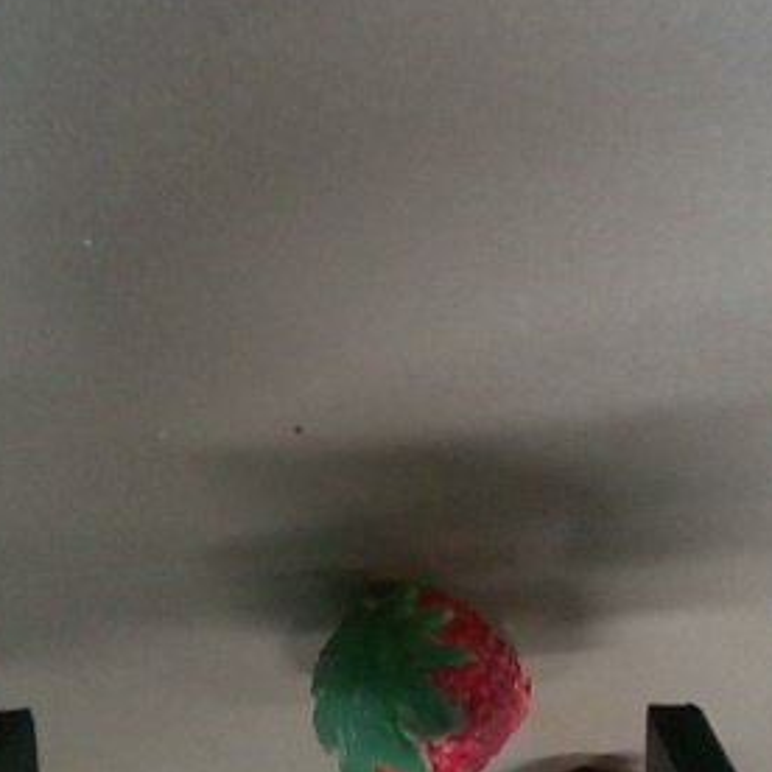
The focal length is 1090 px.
Side to side, the width of the strawberry at (423, 695) is about 30 mm.
The estimated depth of the strawberry at (423, 695) from the camera is 157 mm.
